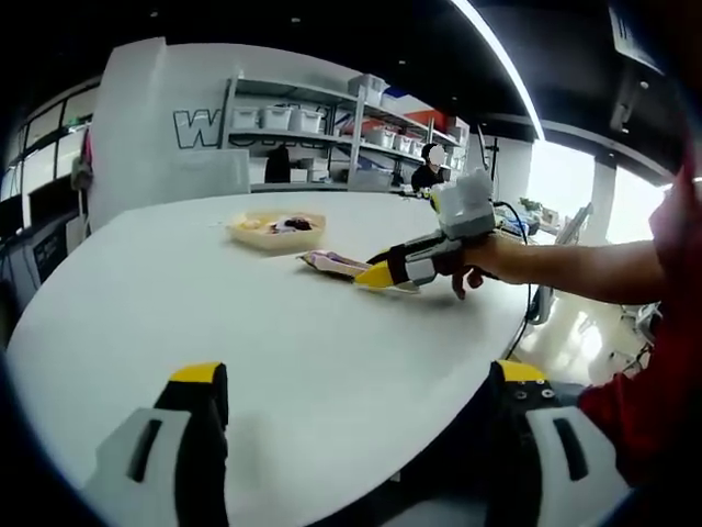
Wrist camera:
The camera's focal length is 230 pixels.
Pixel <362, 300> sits 11in from the camera.
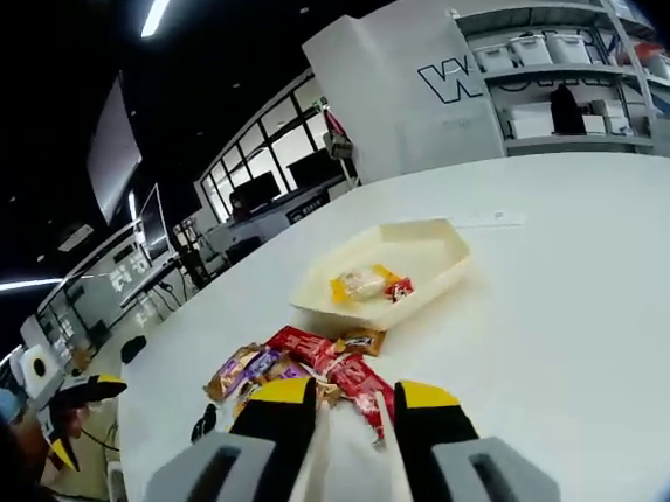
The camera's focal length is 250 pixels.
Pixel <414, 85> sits 78in from the camera.
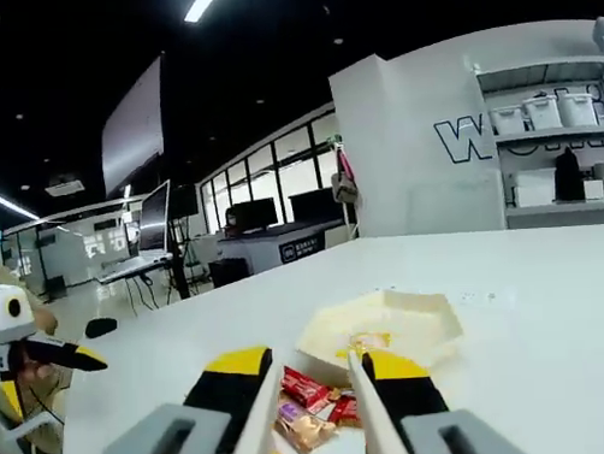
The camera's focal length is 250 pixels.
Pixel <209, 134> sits 151in from the camera.
